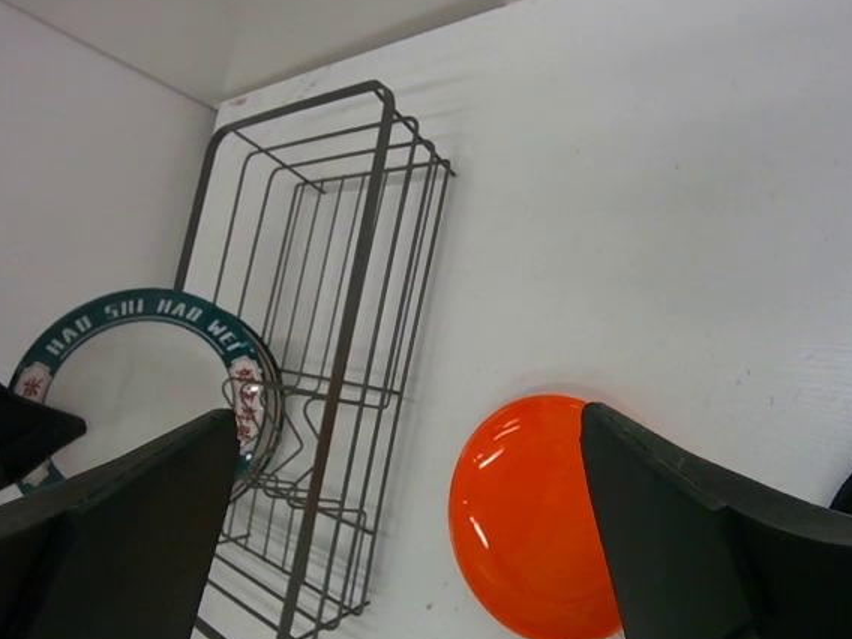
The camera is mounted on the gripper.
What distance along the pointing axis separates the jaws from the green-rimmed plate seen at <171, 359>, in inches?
around 8.2in
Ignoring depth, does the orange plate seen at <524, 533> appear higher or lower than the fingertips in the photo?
lower
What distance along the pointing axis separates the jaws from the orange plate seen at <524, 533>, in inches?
around 2.8in
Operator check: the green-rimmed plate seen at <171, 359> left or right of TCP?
left
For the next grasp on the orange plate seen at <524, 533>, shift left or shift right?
right
